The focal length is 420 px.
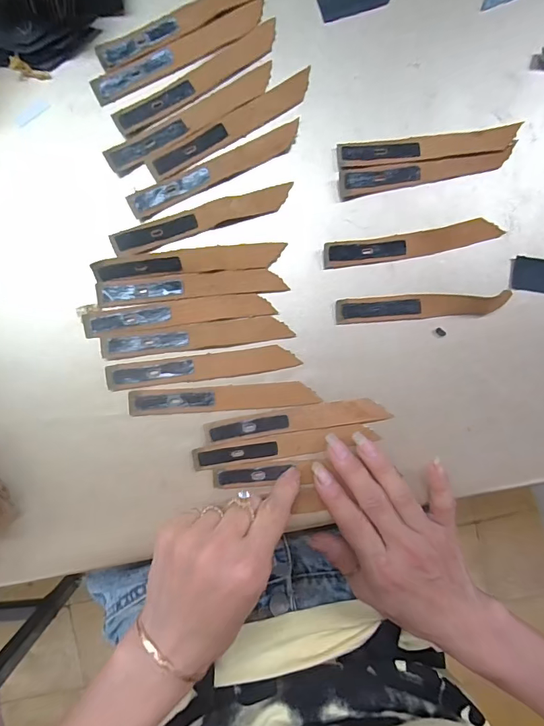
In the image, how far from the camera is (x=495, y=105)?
0.29 meters

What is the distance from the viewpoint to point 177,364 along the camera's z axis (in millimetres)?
287

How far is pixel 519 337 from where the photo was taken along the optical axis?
298 mm

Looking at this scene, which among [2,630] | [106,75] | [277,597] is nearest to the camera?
[106,75]

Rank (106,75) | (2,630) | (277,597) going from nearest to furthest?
(106,75) < (277,597) < (2,630)

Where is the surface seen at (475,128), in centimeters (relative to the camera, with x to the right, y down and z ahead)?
(13.7, -15.8, 28.7)

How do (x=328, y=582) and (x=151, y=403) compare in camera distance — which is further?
(x=328, y=582)

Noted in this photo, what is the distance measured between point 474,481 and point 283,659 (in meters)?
0.19

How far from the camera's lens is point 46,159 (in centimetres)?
28.0

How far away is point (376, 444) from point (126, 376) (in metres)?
0.18

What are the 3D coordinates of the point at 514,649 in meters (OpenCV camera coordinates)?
(0.162, 0.191, 0.283)

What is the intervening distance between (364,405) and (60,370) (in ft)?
0.68

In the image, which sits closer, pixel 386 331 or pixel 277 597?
pixel 386 331

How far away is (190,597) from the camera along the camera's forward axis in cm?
23.0

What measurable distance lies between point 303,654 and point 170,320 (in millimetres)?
256

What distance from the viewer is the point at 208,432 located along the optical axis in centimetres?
28.6

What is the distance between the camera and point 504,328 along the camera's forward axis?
0.974 ft

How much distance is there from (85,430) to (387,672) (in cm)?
26.4

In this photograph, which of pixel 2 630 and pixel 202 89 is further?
pixel 2 630

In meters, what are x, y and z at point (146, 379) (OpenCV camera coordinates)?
(-0.085, 0.011, 0.286)

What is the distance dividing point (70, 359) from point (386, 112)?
0.898 ft

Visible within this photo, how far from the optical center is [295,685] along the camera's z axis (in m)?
0.28

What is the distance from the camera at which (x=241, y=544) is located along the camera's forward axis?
9.01 inches
